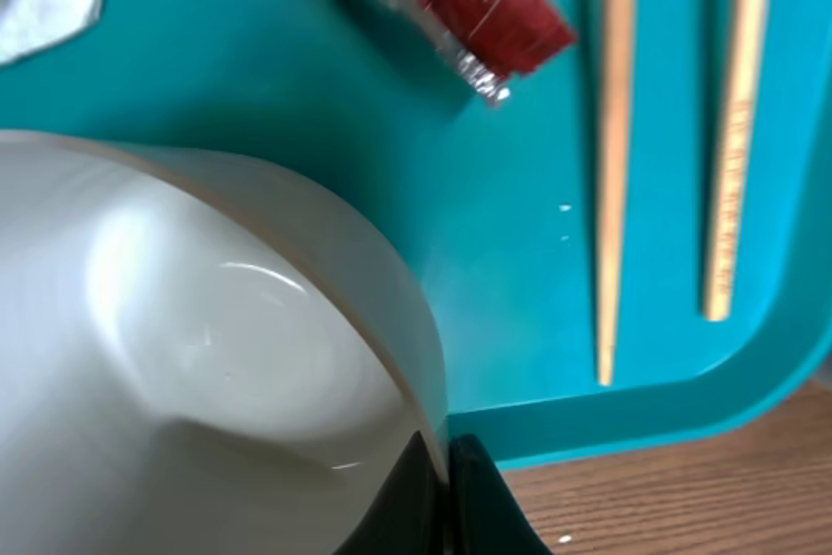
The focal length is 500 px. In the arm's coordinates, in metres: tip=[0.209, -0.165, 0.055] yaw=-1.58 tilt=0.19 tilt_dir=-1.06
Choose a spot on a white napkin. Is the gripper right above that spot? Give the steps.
White napkin: pixel (5, 30)
Where the gripper would land: (410, 314)
Gap right in the image: about -0.086 m
Gap up in the image: about 0.076 m
Image right, in the arm's axes = (cos(yaw), sin(yaw)) = (cos(-1.58), sin(-1.58)) = (-0.009, -1.000)
Image up, in the arm's axes = (-sin(yaw), cos(yaw)) = (1.000, -0.009)
Move = gap right * image right + gap up * image up = -0.086 * (-0.009, -1.000) + 0.076 * (1.000, -0.009) = (0.077, 0.085) m
New position = tip + move = (0.209, -0.165) + (0.077, 0.085) = (0.286, -0.080) m
Length of the move = sqrt(0.077^2 + 0.085^2) = 0.115 m
Lined up (within 0.02 m)? 0.115 >= 0.02, so no
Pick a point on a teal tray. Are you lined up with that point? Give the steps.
Teal tray: pixel (299, 84)
Where the gripper would land: (410, 314)
Gap right in the image: about -0.027 m
Gap up in the image: about 0.066 m
Image right, in the arm's axes = (cos(yaw), sin(yaw)) = (cos(-1.58), sin(-1.58)) = (-0.009, -1.000)
Image up, in the arm's axes = (-sin(yaw), cos(yaw)) = (1.000, -0.009)
Move = gap right * image right + gap up * image up = -0.027 * (-0.009, -1.000) + 0.066 * (1.000, -0.009) = (0.066, 0.026) m
New position = tip + move = (0.209, -0.165) + (0.066, 0.026) = (0.275, -0.139) m
Length of the move = sqrt(0.066^2 + 0.026^2) = 0.071 m
Lined up (within 0.02 m)? 0.071 >= 0.02, so no
